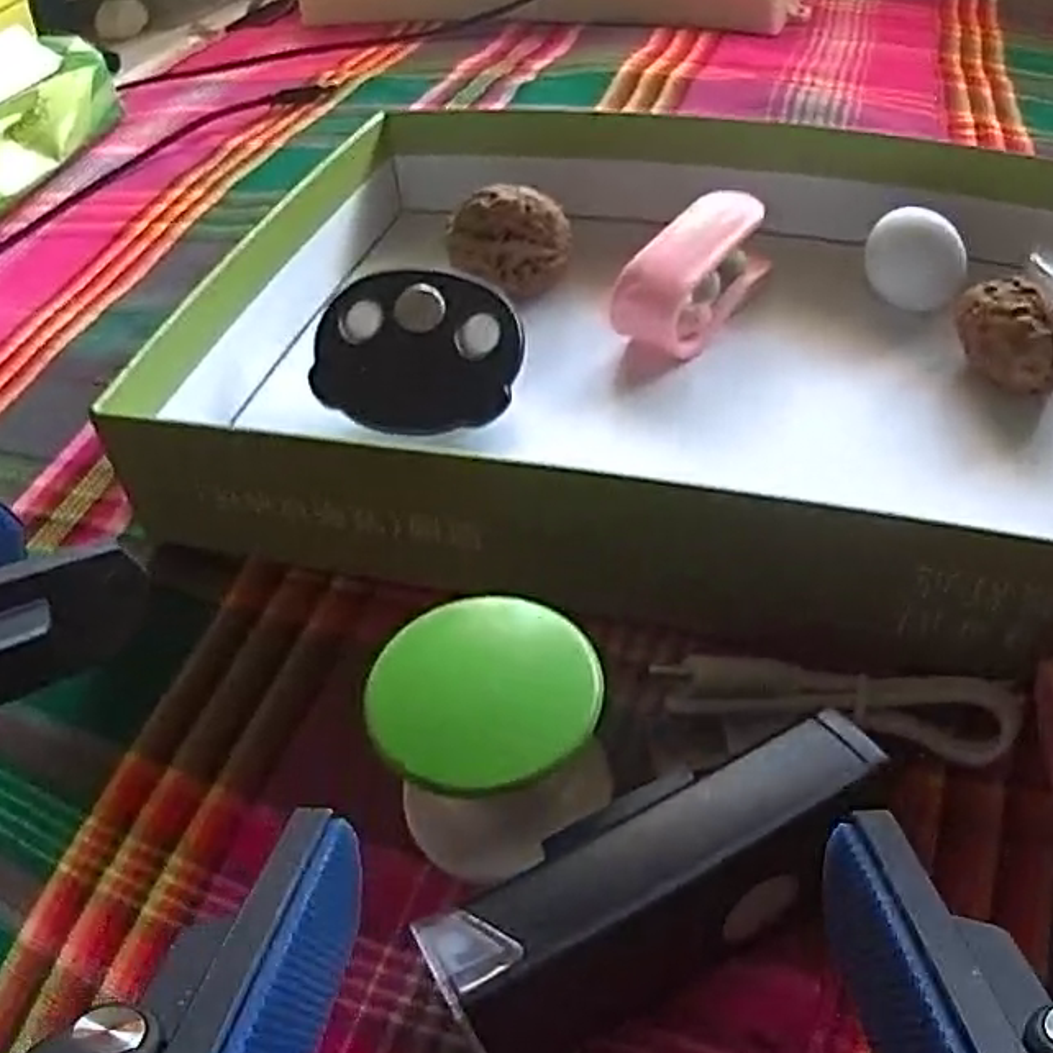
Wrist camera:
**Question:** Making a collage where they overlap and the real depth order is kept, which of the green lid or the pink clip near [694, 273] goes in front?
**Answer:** the green lid

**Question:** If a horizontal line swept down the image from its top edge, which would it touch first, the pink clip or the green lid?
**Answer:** the pink clip

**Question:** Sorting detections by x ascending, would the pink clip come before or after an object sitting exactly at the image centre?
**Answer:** after

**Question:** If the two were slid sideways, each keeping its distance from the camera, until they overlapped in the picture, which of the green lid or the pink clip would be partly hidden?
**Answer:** the pink clip

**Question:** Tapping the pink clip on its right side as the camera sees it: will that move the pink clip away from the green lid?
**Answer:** no

